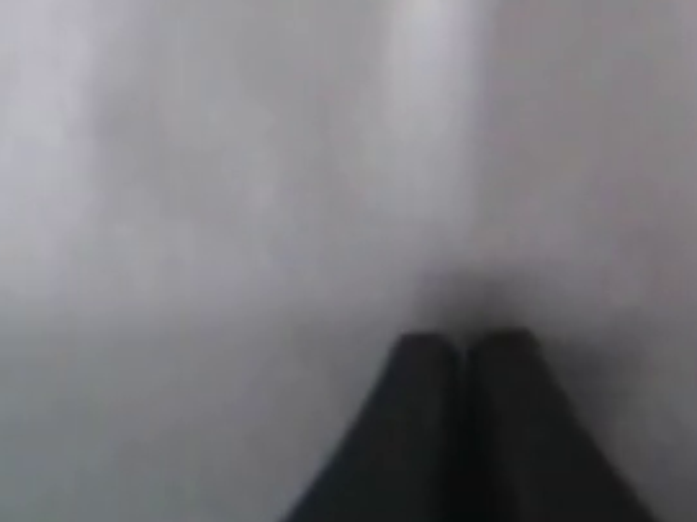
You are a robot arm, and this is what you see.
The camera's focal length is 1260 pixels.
### How far does the spot at (646, 407) lie from the point of view of this shot? I need it in metres. Round it. Answer in a sentence.
The distance from the camera to the spot at (646, 407) is 0.12 m.

### how far is it the spot at (441, 381) to the spot at (610, 50)
I need it in metres. Round it. Answer in a sentence.
The spot at (441, 381) and the spot at (610, 50) are 0.03 m apart.

### Next: depth of the spot at (348, 286) minus depth of the spot at (515, 461). I need it in metres. Round it. Answer in a sentence.
The additional distance from the camera to the spot at (348, 286), beyond the spot at (515, 461), is 0.03 m.

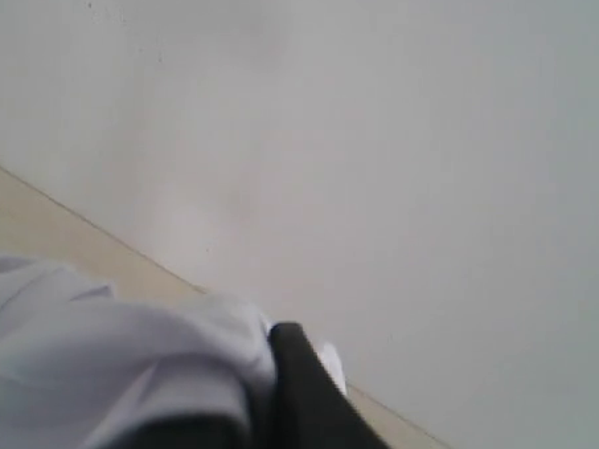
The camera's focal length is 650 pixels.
### How far does the spot at (366, 196) lie from the point of view of this shot? I need it in metres. Round it. Answer in a sentence.
The distance from the camera to the spot at (366, 196) is 0.63 m.

### how far is it the spot at (512, 439) to the spot at (243, 262)
I need it in metres. Round it. Answer in a sentence.
The spot at (512, 439) and the spot at (243, 262) are 0.34 m apart.

### Next: depth of the spot at (520, 371) minus depth of the spot at (497, 130). I need it in metres. Round it. Answer in a sentence.
The additional distance from the camera to the spot at (520, 371), beyond the spot at (497, 130), is 0.12 m.

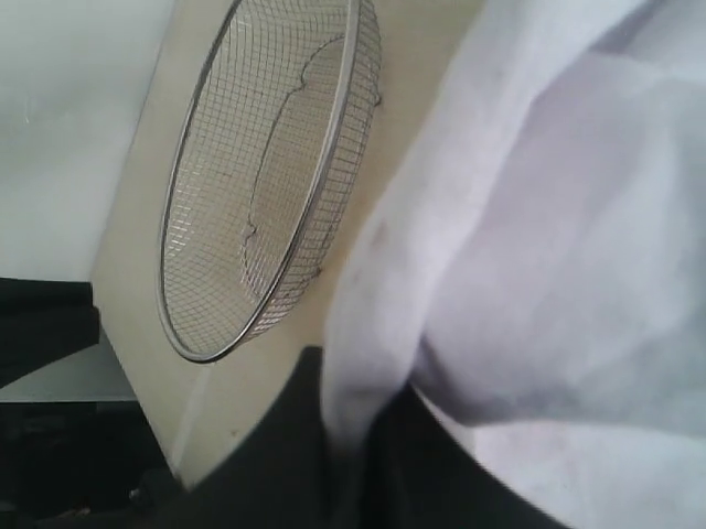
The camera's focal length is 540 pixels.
### How far does the spot at (633, 456) lie from the point of view of this shot? I need it in metres. Round it. Answer in a sentence.
The distance from the camera to the spot at (633, 456) is 0.20 m.

### how far is it the spot at (648, 431) to the spot at (78, 83)
I need it in metres. Round it. Answer in a sentence.
The spot at (648, 431) and the spot at (78, 83) are 0.77 m apart.

### Next: depth of the spot at (78, 83) minus depth of the spot at (302, 449). I need it in metres. Round it. Answer in a sentence.
The additional distance from the camera to the spot at (78, 83), beyond the spot at (302, 449), is 0.66 m.

